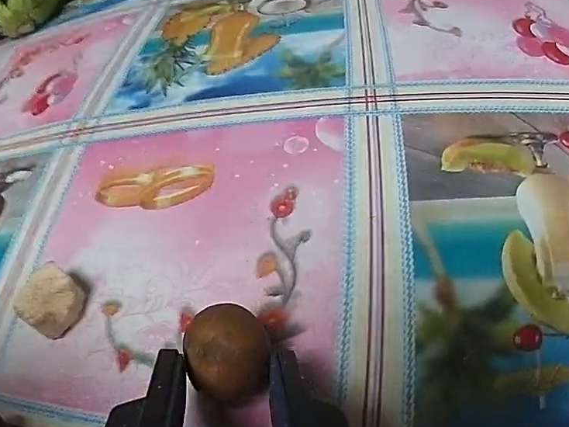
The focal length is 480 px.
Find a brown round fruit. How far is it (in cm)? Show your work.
Pixel: (225, 337)
Endpoints: (227, 303), (227, 403)
Span in pixels = 403 - 303 = 100 px
Real span: about 2.6 cm
Depth = focal length * real span / span in pixels = 480 * 2.6 / 100 = 12.5 cm
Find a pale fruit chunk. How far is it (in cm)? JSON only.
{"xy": [48, 302], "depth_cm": 15.9}
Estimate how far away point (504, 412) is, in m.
0.106
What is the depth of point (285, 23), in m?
0.249
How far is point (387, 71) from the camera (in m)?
0.199
